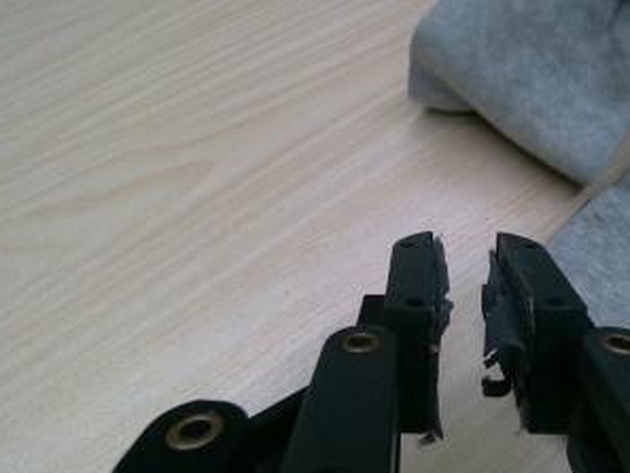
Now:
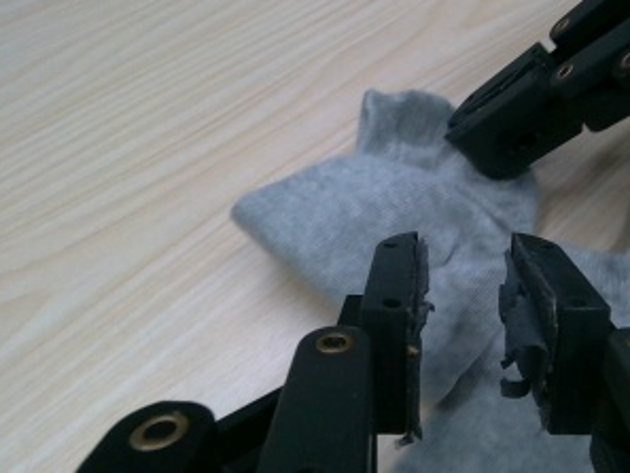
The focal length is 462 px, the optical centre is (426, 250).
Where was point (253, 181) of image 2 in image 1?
[390, 83]
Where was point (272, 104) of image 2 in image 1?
[401, 26]
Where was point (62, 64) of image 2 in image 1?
out of view
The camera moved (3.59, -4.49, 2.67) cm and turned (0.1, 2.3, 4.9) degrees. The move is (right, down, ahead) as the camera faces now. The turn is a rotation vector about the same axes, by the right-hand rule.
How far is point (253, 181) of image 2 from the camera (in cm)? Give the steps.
Same point in image 1: (390, 83)
Lens distortion: small
Without the rotation = (390, 83) rotated by (-0.1, -2.3, -4.9) degrees = (357, 88)
Parallax in x = 357 - 253 = 104 px
Pixels from centre = 357 - 426 = -69 px
Depth = (focal length · move right - pixels from centre · move ahead) / parallax = (462 · 3.59 - (-69) · 2.67) / 104 = (1658.58 - (-184.23)) / 104 = 1842.81 / 104 = 17.7 cm
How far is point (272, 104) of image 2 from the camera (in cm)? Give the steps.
Same point in image 1: (401, 26)
Lens distortion: small
Without the rotation = (401, 26) rotated by (-0.1, -2.3, -4.9) degrees = (363, 30)
Parallax in x = 363 - 272 = 91 px
Pixels from centre = 363 - 426 = -63 px
Depth = (focal length · move right - pixels from centre · move ahead) / parallax = (462 · 3.59 - (-63) · 2.67) / 91 = (1658.58 - (-168.21)) / 91 = 1826.79 / 91 = 20.1 cm
